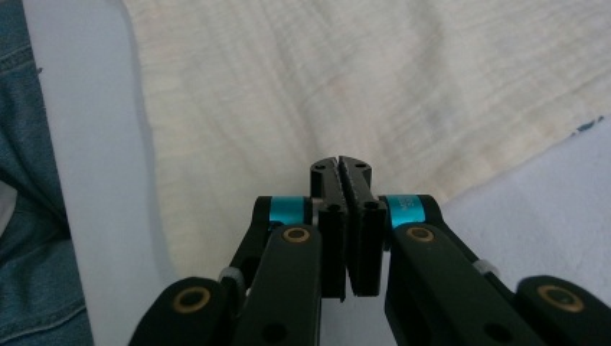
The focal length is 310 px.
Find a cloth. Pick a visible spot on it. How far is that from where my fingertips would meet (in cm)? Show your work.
Where the fingertips would meet: at (329, 191), depth ≈ 11.2 cm
Cloth: at (435, 88), depth ≈ 12.8 cm
Forward = object depth - fingertip depth = 12.8 - 11.2 = 1.6 cm
Right of the fingertips ≈ 4.5 cm
Down from the fingertips ≈ -4.1 cm
Distance = sqrt(forward^2 + right^2 + down^2) = sqrt(1.6^2 + 4.5^2 + (-4.1)^2) = 6.3 cm
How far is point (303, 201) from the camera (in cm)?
8.4
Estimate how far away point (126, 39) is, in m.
0.149
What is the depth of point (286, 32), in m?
0.144
